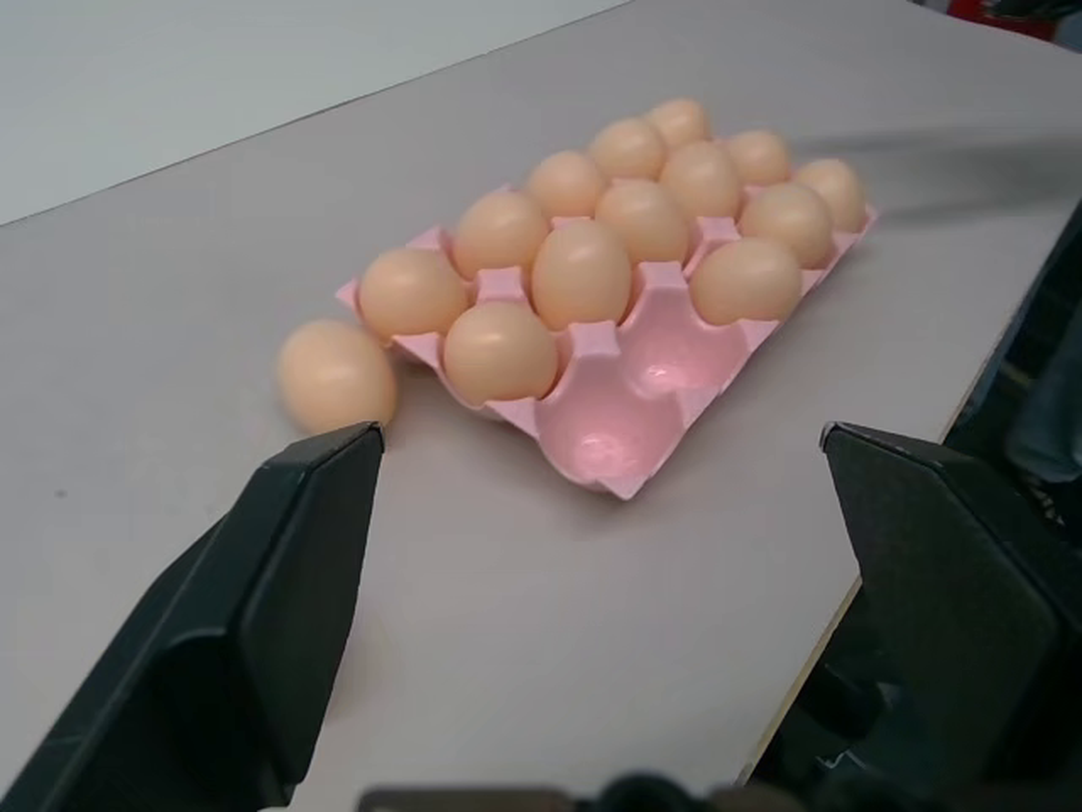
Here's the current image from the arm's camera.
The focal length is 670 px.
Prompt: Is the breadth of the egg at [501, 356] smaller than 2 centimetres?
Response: No.

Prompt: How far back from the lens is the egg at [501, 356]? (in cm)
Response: About 21.6 centimetres.

